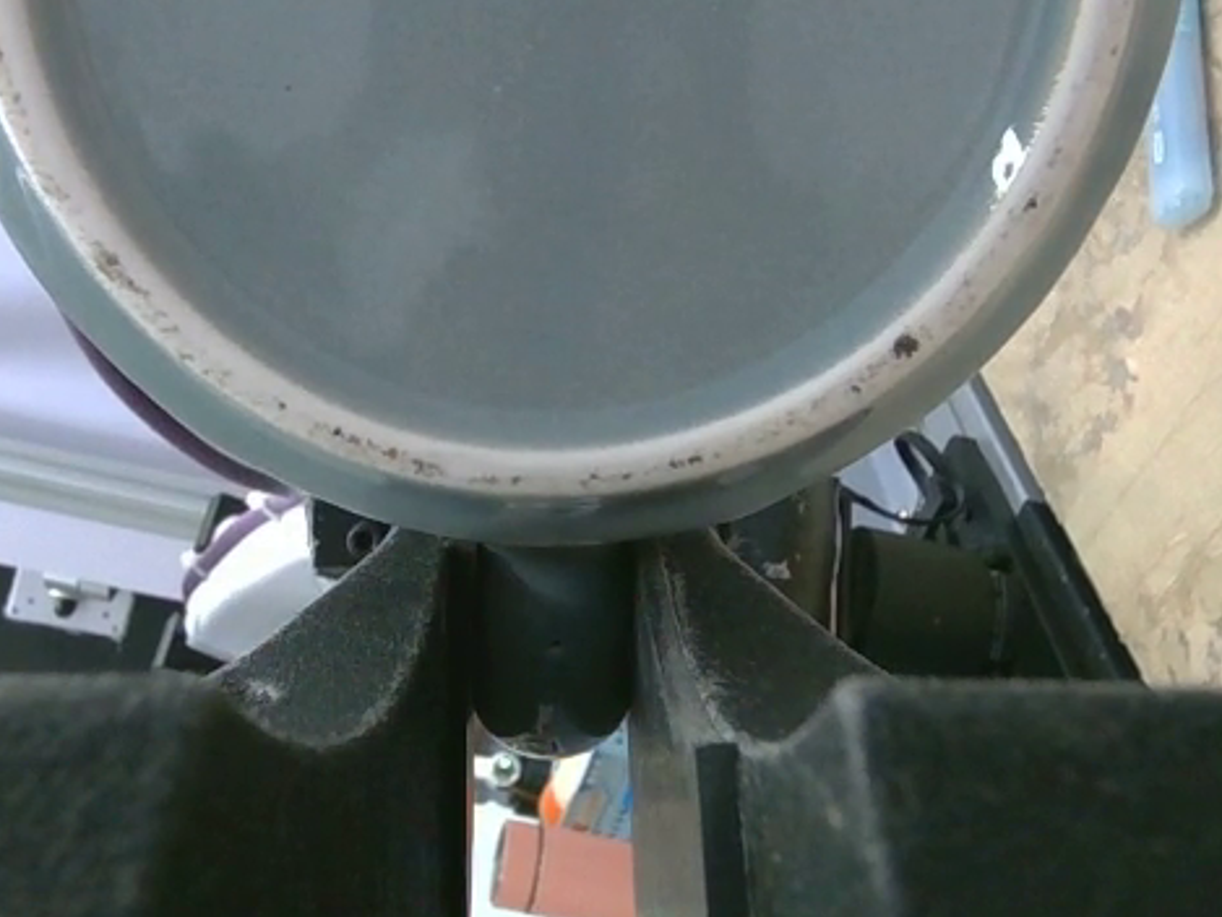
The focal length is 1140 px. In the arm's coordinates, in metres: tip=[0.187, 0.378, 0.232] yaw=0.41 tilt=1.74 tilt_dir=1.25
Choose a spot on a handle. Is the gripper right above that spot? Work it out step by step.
Handle: pixel (556, 642)
Going straight down, the gripper lands: right of the image
Offset right in the image ≈ -0.006 m
Offset up in the image ≈ -0.038 m
Image right, in the arm's axes = (cos(yaw), sin(yaw)) = (cos(0.41), sin(0.41)) = (0.917, 0.399)
Image up, in the arm's axes = (-sin(yaw), cos(yaw)) = (-0.399, 0.917)
Move = offset right * image right + offset up * image up = -0.006 * (0.917, 0.399) + (-0.038) * (-0.399, 0.917) = (0.010, -0.037) m
Target = tip + move = (0.187, 0.378) + (0.010, -0.037) = (0.197, 0.341) m
Distance to move = sqrt(0.010^2 + (-0.037)^2) = 0.038 m
Lined up (within 0.02 m)? 0.038 >= 0.02, so no
